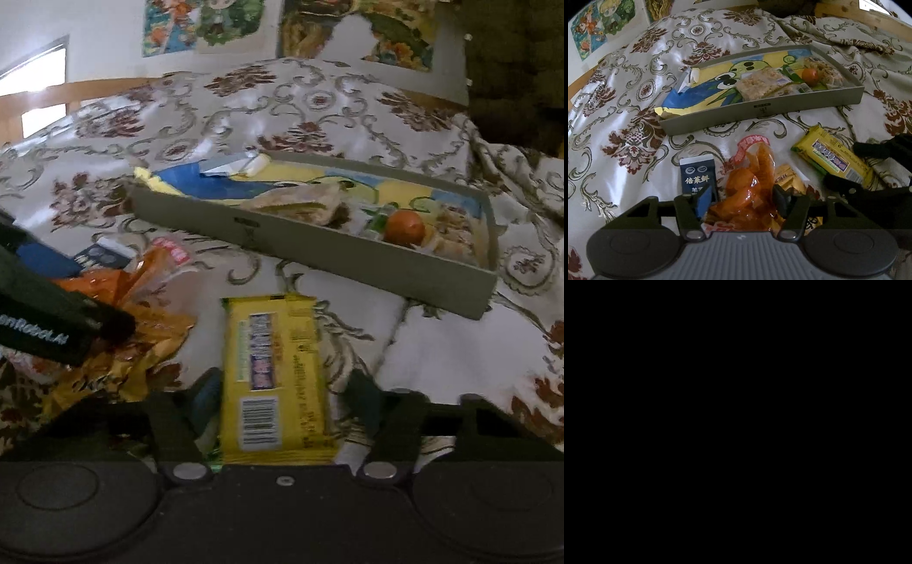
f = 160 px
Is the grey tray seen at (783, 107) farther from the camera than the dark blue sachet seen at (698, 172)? Yes.
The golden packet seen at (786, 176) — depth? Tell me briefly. Depth: 17.4 centimetres.
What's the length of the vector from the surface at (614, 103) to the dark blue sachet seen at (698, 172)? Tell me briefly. That's roughly 36.7 centimetres.
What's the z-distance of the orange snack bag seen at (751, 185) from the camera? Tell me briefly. Close to 14.0 centimetres.
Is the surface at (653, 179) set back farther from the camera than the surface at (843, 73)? No.
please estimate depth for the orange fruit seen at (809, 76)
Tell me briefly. About 25.2 centimetres from the camera.
